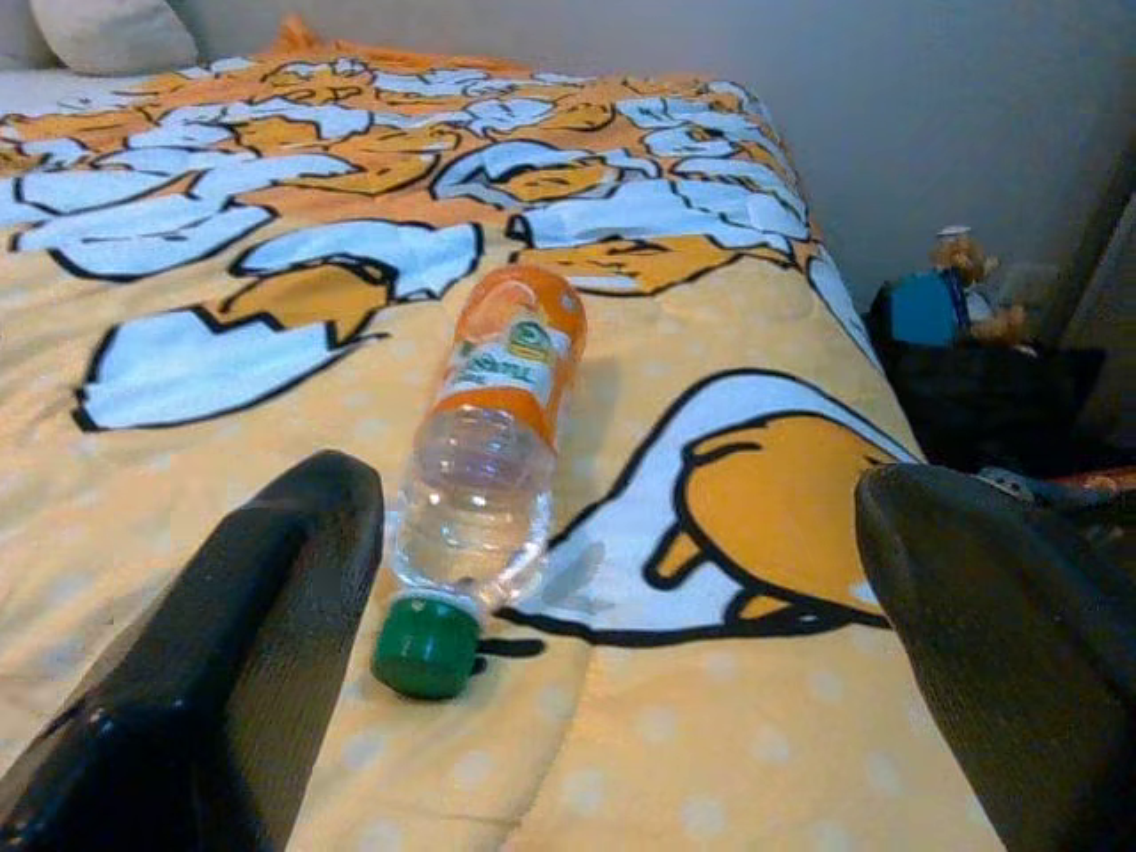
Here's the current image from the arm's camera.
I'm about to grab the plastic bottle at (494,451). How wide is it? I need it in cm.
I'd put it at 5.3 cm.

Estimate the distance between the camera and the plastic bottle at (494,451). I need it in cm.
Its depth is about 24.7 cm.

